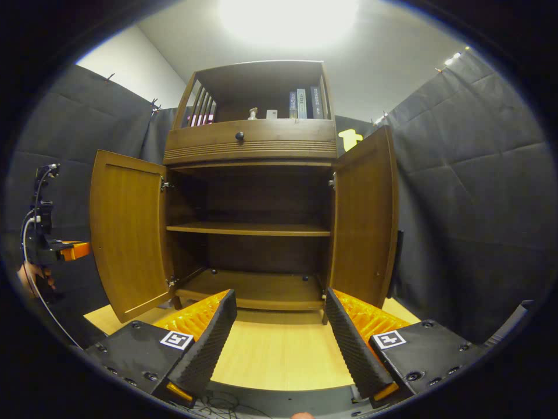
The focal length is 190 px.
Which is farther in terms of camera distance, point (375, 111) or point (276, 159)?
point (375, 111)

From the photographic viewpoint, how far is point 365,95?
4.336 ft

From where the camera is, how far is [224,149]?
1.644 feet

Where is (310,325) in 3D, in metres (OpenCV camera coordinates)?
(0.105, 0.439, 0.511)

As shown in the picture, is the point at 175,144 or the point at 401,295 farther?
the point at 401,295

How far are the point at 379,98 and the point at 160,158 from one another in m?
1.926

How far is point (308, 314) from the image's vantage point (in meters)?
0.583

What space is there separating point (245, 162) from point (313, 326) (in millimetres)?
623

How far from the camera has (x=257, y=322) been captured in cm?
52.5

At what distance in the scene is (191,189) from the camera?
69.3 cm

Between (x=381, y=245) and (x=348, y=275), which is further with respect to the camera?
(x=348, y=275)

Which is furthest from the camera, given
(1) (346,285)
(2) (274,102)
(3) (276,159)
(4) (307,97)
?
(2) (274,102)

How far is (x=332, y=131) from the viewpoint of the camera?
1.608 ft

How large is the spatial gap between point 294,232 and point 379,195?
27.6cm

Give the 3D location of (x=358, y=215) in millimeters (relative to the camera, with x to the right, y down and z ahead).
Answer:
(156, 12, 342)

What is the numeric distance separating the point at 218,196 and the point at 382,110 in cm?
159.1

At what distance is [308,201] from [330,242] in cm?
36.3

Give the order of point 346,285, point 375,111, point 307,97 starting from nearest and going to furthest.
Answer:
1. point 346,285
2. point 307,97
3. point 375,111

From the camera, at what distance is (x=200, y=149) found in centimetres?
50.4

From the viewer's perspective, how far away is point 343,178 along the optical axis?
426mm

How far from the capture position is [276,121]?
501 mm

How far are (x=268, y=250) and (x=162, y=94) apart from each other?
67.35 inches

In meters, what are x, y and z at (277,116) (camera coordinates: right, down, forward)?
(-0.008, -0.509, 0.805)
